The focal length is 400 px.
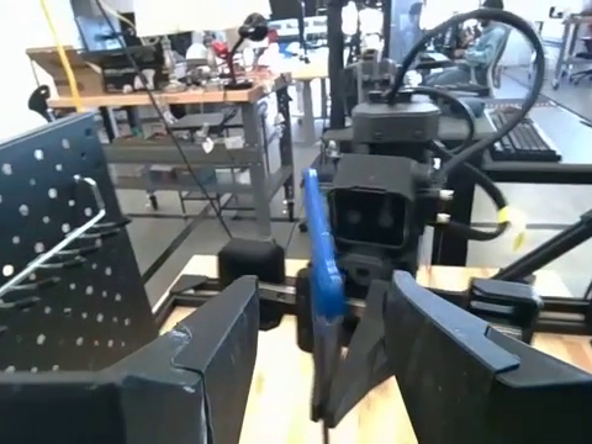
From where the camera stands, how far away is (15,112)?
4575 millimetres

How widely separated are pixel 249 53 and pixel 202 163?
2.040 ft

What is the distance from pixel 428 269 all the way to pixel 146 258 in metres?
2.21

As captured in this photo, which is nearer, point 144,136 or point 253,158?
point 253,158

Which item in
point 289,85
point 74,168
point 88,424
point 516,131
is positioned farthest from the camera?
point 289,85

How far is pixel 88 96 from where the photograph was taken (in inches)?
87.69

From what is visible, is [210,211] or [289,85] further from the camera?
[210,211]

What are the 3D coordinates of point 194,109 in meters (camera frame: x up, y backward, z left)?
(0.642, -2.264, 0.580)

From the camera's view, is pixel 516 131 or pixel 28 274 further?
pixel 516 131

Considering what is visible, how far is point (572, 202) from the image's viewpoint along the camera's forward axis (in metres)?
2.72

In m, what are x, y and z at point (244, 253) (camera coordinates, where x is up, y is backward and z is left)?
(-0.020, -0.251, 0.032)

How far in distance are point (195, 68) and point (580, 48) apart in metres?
5.51

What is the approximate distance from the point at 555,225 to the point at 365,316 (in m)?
2.79

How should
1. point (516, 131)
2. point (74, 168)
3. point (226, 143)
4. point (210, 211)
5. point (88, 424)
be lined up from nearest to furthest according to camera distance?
point (88, 424), point (74, 168), point (516, 131), point (226, 143), point (210, 211)

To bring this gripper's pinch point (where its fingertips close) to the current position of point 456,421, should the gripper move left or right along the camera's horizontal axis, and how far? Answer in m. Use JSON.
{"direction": "right", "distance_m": 0.020}

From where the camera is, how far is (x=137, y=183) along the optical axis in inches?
103.35

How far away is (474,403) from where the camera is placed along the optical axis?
65mm

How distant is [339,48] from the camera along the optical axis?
114.8 centimetres

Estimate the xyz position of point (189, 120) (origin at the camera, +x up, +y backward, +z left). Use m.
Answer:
(0.559, -2.184, 0.587)

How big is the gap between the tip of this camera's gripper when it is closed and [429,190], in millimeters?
136

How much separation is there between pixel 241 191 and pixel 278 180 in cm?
24.1

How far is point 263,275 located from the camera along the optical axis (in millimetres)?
256

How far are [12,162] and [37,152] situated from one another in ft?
0.07

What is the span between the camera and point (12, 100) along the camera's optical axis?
178.05 inches

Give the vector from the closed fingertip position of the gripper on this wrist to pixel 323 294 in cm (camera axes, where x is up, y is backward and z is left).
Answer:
(0.0, -0.2, 0.0)

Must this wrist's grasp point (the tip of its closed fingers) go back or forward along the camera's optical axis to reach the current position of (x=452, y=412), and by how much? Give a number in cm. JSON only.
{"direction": "back", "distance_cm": 3.8}

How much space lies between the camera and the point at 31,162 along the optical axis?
232 millimetres
